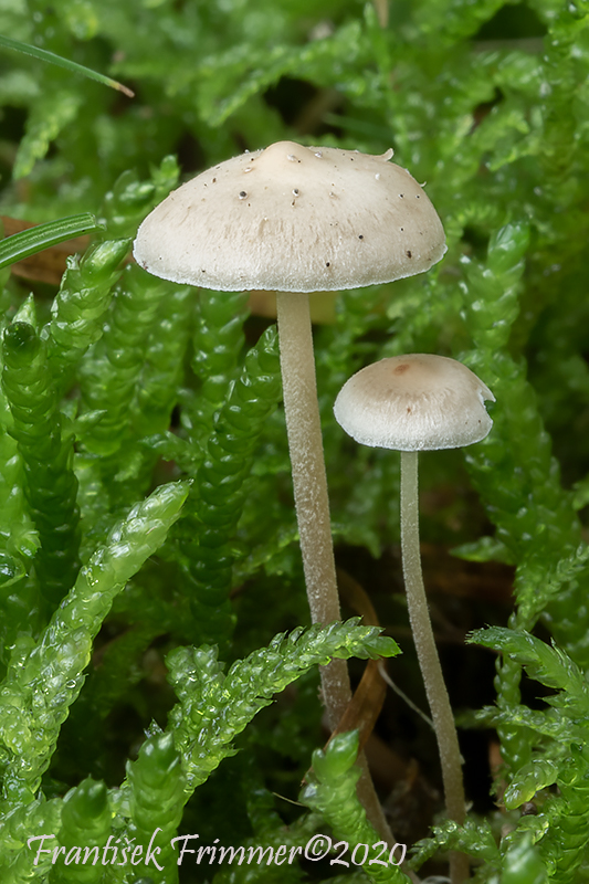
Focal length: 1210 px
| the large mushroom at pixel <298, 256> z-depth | 59 mm. |
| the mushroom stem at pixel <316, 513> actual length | 33 mm. |
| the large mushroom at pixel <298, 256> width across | 15 mm. |
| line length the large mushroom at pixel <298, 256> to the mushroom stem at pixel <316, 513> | 18 mm. |
